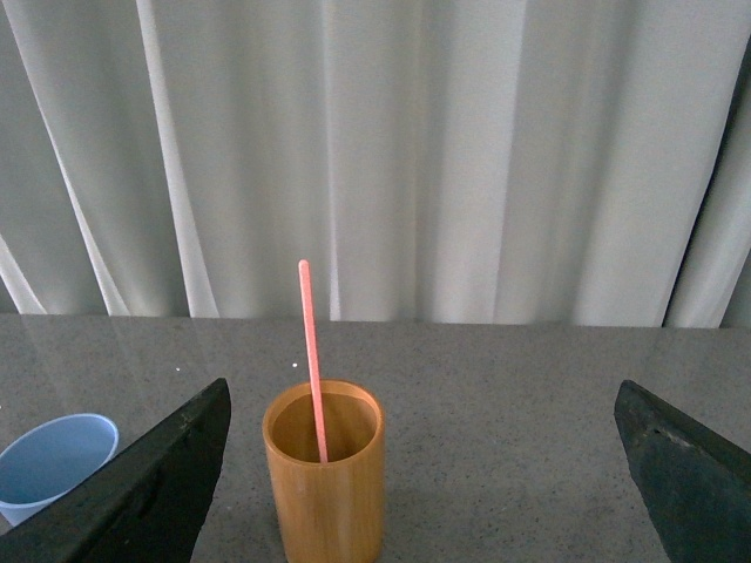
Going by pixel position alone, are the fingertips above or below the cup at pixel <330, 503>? Above
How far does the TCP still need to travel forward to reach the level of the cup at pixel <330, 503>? 11.1 cm
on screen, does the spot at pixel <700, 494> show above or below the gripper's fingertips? Below
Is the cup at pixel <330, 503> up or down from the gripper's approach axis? Down
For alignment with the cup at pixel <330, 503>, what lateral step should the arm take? Left 3.7 cm
